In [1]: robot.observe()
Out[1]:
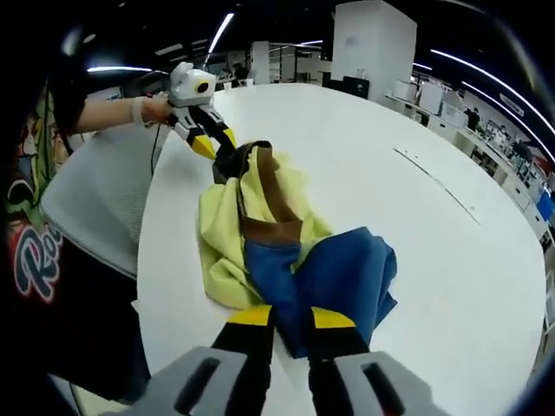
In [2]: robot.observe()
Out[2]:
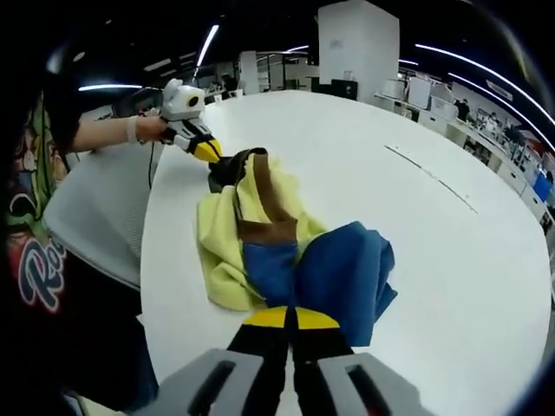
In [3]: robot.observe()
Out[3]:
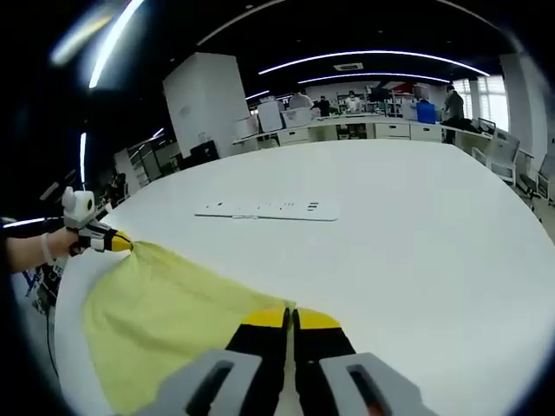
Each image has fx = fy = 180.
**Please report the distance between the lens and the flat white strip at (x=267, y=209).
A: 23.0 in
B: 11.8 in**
B: 11.8 in

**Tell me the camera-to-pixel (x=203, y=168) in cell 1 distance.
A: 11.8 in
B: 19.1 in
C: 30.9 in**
A: 11.8 in

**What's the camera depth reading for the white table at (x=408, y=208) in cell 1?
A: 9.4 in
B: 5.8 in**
A: 9.4 in

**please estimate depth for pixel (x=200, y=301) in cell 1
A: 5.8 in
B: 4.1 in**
A: 5.8 in

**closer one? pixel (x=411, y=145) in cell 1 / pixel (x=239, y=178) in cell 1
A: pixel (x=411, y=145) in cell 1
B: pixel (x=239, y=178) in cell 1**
B: pixel (x=239, y=178) in cell 1

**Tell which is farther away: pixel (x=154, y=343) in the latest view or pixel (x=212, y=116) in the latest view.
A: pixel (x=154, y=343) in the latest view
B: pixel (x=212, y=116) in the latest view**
B: pixel (x=212, y=116) in the latest view

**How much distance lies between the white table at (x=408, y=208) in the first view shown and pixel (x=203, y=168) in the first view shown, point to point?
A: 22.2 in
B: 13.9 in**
B: 13.9 in

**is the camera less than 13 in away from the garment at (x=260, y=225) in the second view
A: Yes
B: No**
A: Yes

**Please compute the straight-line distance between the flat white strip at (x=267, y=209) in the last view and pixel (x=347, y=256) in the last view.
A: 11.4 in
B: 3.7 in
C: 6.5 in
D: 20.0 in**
C: 6.5 in

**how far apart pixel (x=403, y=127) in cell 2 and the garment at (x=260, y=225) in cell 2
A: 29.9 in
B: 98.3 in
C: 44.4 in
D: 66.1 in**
A: 29.9 in

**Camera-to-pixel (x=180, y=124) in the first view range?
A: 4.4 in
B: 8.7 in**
B: 8.7 in

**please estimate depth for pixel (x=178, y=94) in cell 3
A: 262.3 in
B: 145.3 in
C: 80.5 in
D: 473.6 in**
C: 80.5 in

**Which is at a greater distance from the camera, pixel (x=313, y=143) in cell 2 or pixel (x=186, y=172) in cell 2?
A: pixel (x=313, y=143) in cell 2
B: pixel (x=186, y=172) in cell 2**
A: pixel (x=313, y=143) in cell 2

